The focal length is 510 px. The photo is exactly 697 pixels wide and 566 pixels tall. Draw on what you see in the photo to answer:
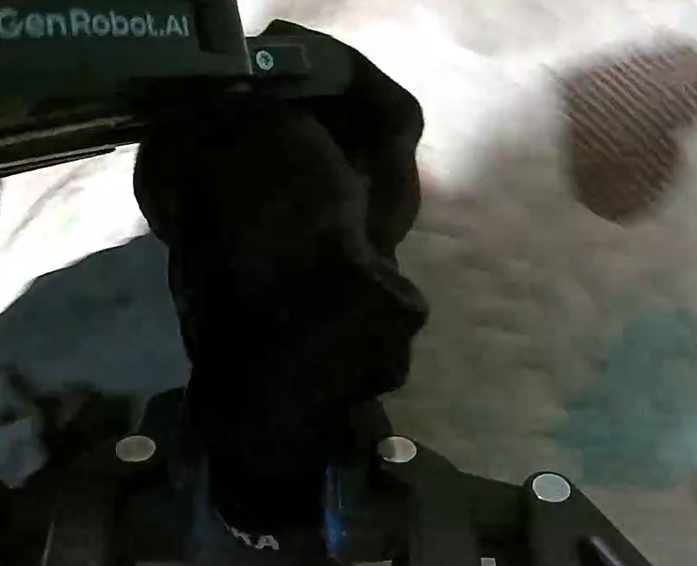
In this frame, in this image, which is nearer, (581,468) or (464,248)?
(581,468)

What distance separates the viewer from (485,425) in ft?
0.538

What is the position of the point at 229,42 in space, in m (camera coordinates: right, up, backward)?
(-0.018, 0.038, -0.073)

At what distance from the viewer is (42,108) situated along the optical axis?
0.055 metres

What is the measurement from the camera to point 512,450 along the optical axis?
157mm

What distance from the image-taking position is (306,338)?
0.293ft

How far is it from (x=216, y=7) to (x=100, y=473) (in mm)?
77

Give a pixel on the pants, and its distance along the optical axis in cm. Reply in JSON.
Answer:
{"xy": [287, 241], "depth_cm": 9.0}

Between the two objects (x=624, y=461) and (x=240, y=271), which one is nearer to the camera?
(x=240, y=271)

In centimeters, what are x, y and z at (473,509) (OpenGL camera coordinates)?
(2.1, -3.6, -7.5)

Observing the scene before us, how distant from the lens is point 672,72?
15.8 cm

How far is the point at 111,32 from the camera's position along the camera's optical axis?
5.8 cm

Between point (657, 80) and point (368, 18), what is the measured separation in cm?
16.0

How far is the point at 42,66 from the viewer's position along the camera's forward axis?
53 millimetres

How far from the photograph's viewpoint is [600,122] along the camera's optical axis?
17.3cm

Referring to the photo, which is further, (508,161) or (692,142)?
(508,161)

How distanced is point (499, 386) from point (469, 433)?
1.8cm

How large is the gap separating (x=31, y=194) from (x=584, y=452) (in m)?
0.461
